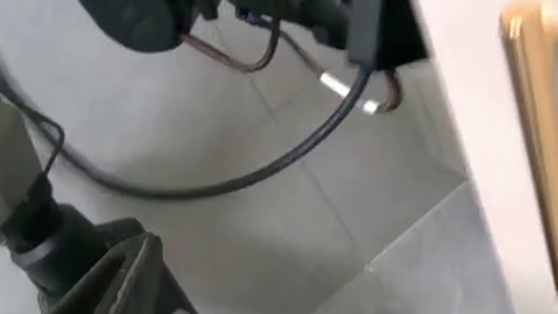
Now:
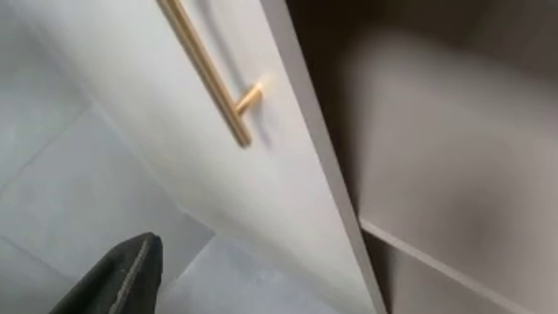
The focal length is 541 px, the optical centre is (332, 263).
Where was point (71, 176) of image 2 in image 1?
[299, 126]
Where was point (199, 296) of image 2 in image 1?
[394, 268]
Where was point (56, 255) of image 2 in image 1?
[274, 201]
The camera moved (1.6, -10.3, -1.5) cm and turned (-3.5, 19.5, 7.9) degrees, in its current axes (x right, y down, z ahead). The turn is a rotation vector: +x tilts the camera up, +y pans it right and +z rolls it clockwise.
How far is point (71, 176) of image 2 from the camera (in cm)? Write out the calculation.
In image 1: (299, 126)
Lens distortion: small
With the camera's turn undone = (299, 126) rotated by (3.5, -19.5, -7.9) degrees = (76, 96)
Shift in y = 96 - 176 = -80 px
Pixels from centre = 96 - 263 = -167 px
Depth = (focal length * move down - pixels from centre * move ahead) / shift = (541 * (-10.3) - (-167) * (-1.5)) / (-80) = (-5572.3 - 250.5) / (-80) = -5822.8 / (-80) = 72.8 cm
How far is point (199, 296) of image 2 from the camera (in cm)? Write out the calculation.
In image 1: (394, 268)
Lens distortion: small
With the camera's turn undone = (394, 268) rotated by (3.5, -19.5, -7.9) degrees = (206, 239)
Shift in y = 239 - 296 = -57 px
Pixels from centre = 239 - 263 = -24 px
Depth = (focal length * move down - pixels from centre * move ahead) / shift = (541 * (-10.3) - (-24) * (-1.5)) / (-57) = (-5572.3 - 36) / (-57) = -5608.3 / (-57) = 98.4 cm
